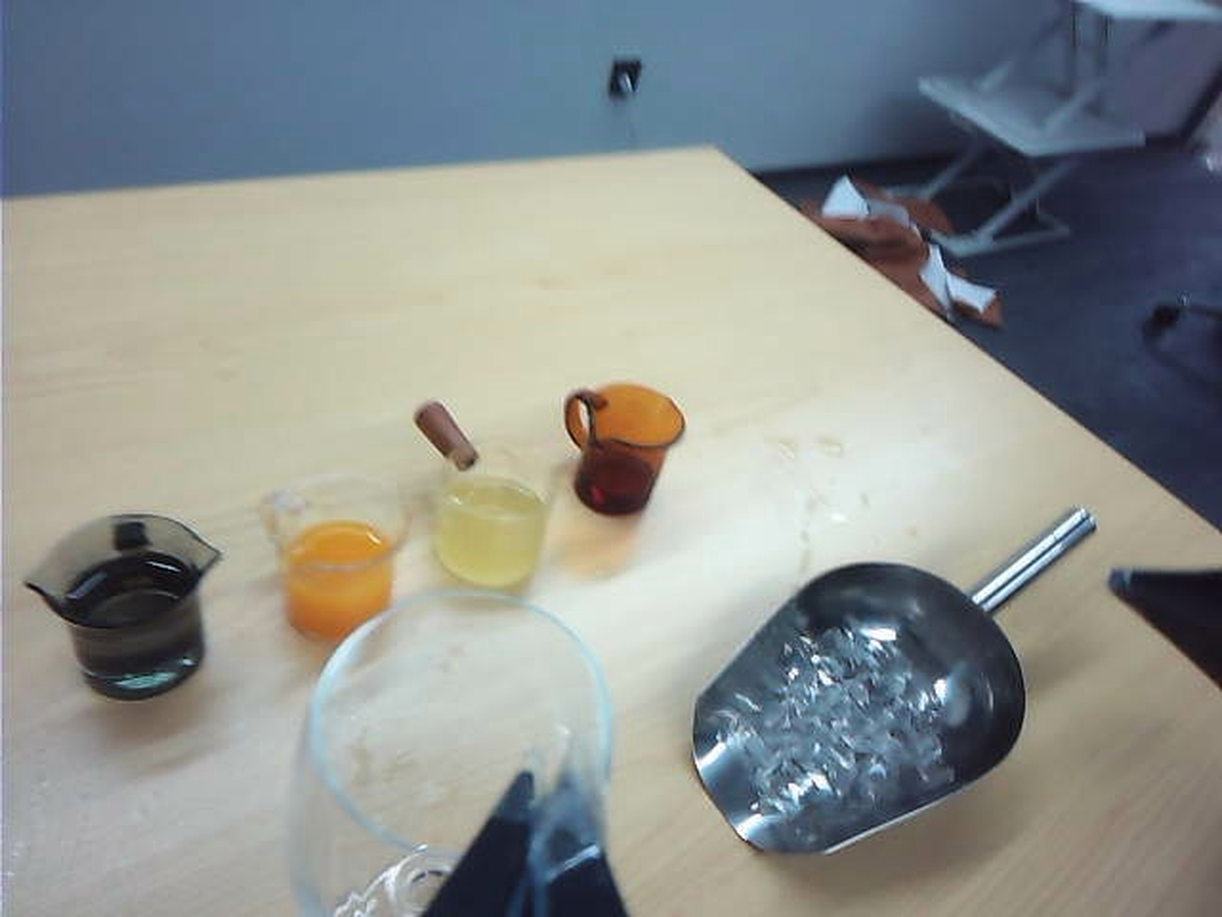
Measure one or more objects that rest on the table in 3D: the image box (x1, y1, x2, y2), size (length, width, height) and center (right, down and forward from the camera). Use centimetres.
dark glass pitcher: [25, 514, 221, 699]; [5.8, 5.4, 6.0]; [-20.3, 6.7, 37.6] cm
orange juice cup: [260, 474, 407, 640]; [6.1, 6.0, 5.3]; [-12.9, 5.1, 42.3] cm
metal ice scoop: [693, 508, 1096, 852]; [24.3, 11.7, 5.8]; [15.7, 11.1, 44.9] cm
amber glass cup: [565, 384, 685, 516]; [7.0, 5.7, 6.2]; [0.0, -0.5, 52.0] cm

